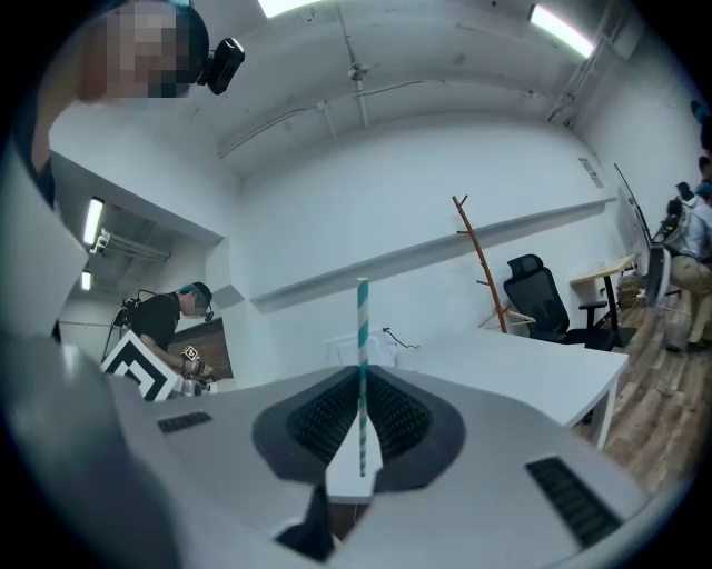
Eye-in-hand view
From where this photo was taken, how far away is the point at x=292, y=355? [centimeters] 138.7
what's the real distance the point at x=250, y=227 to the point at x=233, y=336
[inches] 43.5
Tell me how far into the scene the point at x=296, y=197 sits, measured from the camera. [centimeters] 146.4
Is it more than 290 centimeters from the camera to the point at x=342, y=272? No
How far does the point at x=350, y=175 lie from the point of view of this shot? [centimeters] 139.9
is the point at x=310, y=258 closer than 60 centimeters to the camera No
